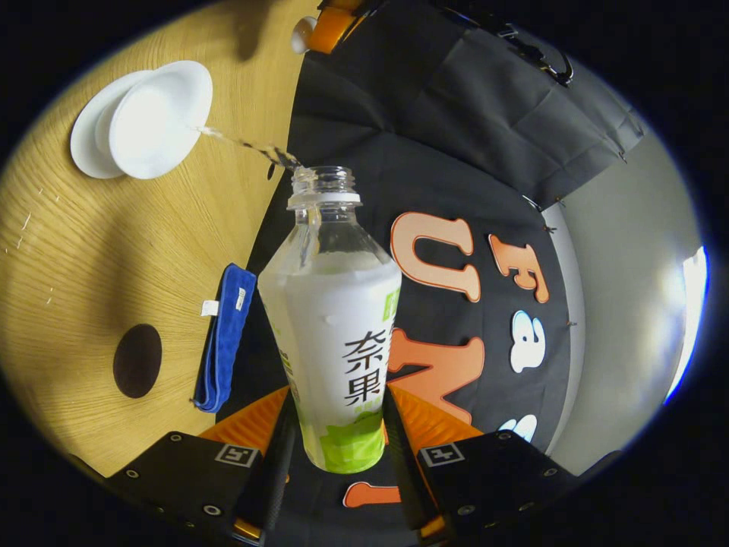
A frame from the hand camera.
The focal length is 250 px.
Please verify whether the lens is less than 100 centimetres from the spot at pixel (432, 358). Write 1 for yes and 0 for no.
1
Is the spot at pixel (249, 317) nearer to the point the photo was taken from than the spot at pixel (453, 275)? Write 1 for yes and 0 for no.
1
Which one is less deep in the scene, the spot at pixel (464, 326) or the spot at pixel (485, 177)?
spot at pixel (464, 326)
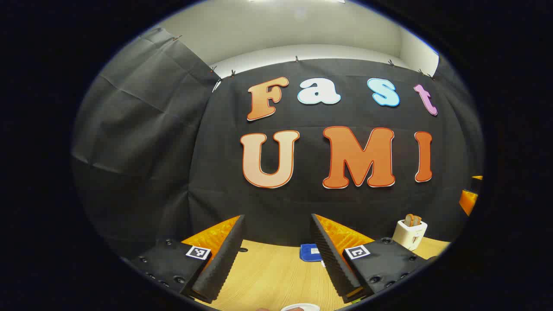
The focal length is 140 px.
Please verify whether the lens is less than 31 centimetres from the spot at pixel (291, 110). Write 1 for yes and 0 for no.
0
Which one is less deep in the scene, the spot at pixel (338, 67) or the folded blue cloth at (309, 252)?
folded blue cloth at (309, 252)
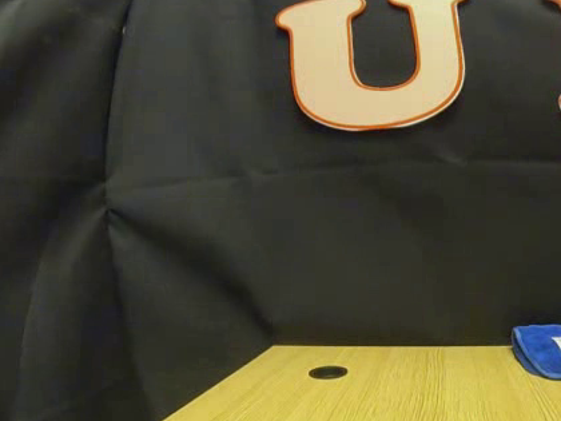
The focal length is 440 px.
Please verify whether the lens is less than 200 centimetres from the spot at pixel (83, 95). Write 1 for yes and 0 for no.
1
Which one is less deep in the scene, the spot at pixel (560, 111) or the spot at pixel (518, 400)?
spot at pixel (518, 400)
